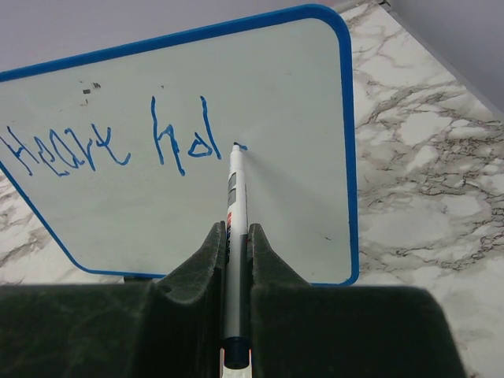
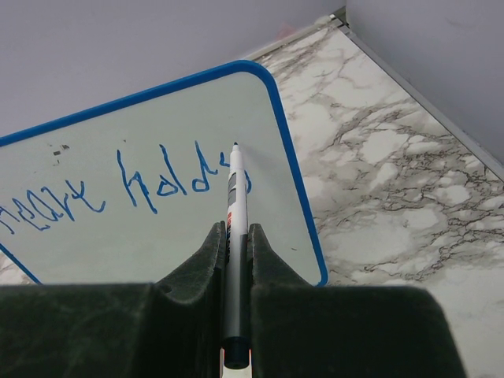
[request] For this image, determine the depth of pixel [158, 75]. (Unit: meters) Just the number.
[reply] 0.549
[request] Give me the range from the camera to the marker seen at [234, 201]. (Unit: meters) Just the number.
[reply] 0.154
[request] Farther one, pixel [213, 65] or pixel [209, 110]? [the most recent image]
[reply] pixel [213, 65]
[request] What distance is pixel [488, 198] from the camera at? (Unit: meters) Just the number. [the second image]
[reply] 0.299
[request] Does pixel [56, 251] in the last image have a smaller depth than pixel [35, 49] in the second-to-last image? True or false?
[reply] True
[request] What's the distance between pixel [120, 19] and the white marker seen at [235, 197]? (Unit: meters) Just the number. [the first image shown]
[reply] 0.463
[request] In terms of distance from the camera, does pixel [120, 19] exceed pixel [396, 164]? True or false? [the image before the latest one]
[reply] True
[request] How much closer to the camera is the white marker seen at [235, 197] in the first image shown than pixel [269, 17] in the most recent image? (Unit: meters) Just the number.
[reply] 0.379
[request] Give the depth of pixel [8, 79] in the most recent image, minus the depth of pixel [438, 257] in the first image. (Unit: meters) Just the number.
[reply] 0.206
